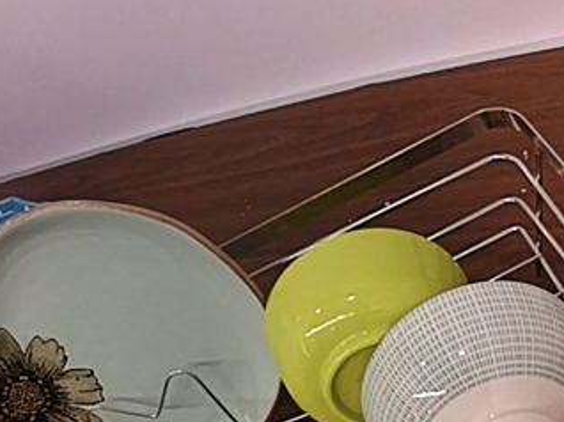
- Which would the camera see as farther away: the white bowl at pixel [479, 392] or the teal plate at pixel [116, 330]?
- the teal plate
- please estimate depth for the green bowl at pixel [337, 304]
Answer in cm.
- ~28 centimeters
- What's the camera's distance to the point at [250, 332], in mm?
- ~324 millimeters
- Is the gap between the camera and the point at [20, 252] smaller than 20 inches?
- yes
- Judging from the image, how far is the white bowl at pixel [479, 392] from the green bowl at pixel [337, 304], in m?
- ~0.08 meters
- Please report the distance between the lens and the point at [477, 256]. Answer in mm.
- ~387 millimeters
